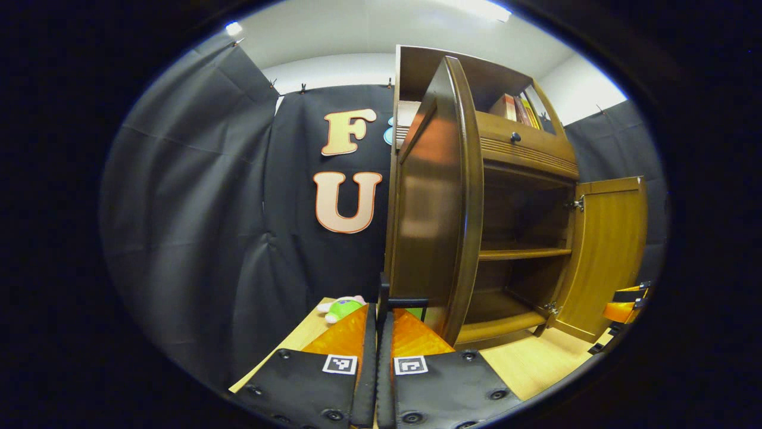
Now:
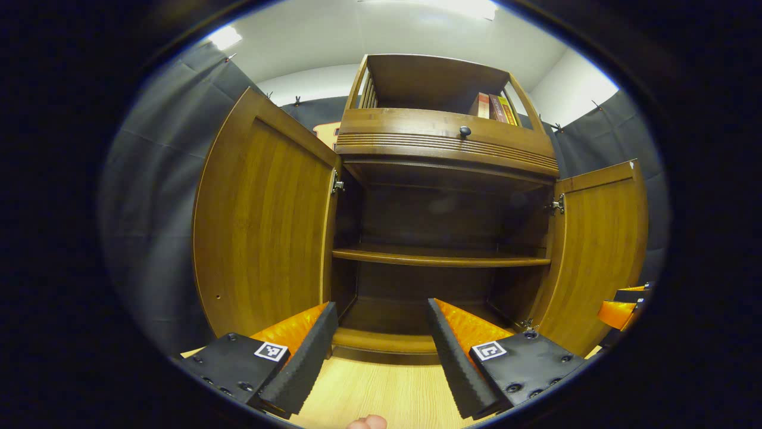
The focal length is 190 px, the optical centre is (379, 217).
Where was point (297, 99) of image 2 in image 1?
[303, 86]
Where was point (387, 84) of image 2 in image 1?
[411, 76]
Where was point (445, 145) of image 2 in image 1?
[498, 148]
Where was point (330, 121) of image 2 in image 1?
[342, 110]
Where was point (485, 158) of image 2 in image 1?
[529, 162]
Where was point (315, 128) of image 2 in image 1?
[327, 117]
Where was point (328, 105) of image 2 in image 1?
[338, 93]
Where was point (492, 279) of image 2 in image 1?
[510, 267]
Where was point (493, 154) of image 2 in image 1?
[535, 159]
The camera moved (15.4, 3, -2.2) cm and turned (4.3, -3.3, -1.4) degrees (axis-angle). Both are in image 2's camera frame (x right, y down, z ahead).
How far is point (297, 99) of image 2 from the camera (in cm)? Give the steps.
Match in image 1: (303, 86)
Lens distortion: too large to triangulate
Estimated depth ≈ 102.1 cm
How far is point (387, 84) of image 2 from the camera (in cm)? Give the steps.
Match in image 1: (411, 76)
Lens distortion: too large to triangulate
Estimated depth ≈ 65.9 cm
